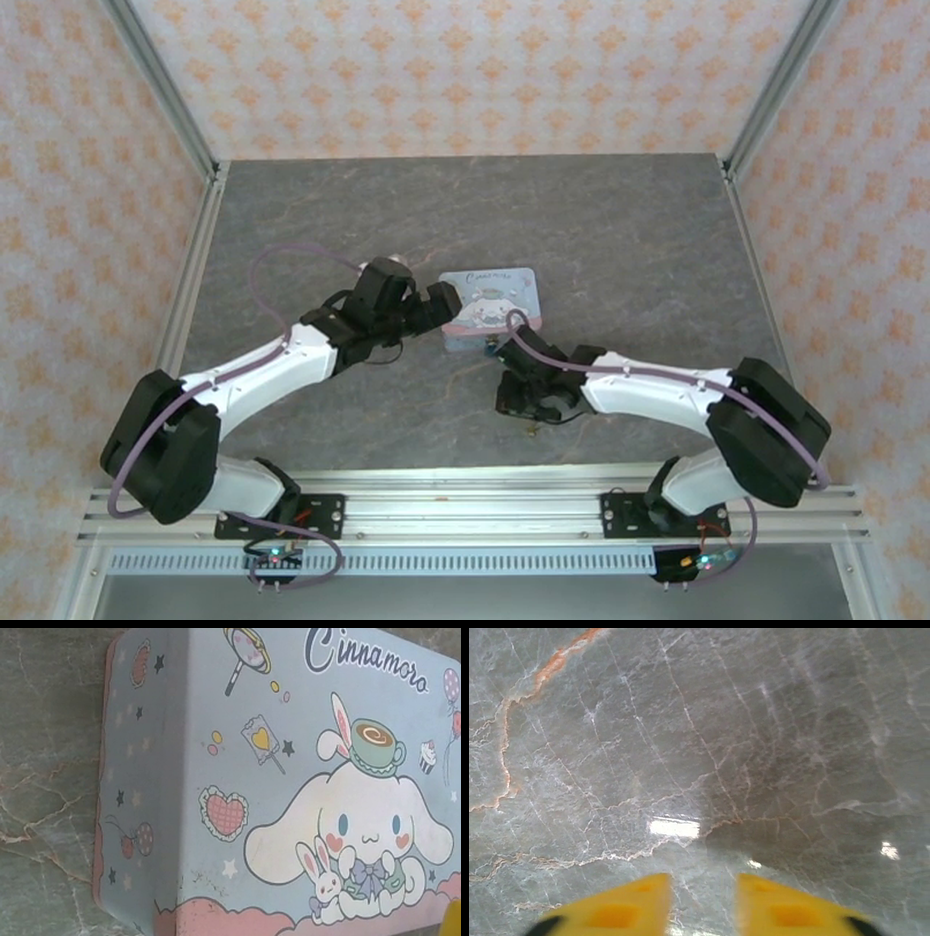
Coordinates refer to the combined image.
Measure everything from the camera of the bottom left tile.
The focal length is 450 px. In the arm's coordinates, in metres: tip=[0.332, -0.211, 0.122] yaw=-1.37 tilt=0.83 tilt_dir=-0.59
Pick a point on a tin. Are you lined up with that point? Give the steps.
Tin: at (307, 763)
Where the gripper would land if lowered vertically: (49, 860)
Gap right in the image ≈ 0.067 m
Gap up in the image ≈ 0.036 m
Image right, in the arm's axes = (cos(yaw), sin(yaw)) = (cos(-1.37), sin(-1.37)) = (0.199, -0.980)
Image up, in the arm's axes = (-sin(yaw), cos(yaw)) = (0.980, 0.199)
Move = gap right * image right + gap up * image up = 0.067 * (0.199, -0.980) + 0.036 * (0.980, 0.199) = (0.049, -0.058) m
Target = tip + move = (0.332, -0.211) + (0.049, -0.058) = (0.381, -0.269) m
Length of the move = sqrt(0.049^2 + (-0.058)^2) = 0.076 m
Lined up (within 0.02 m)? 0.076 >= 0.02, so no
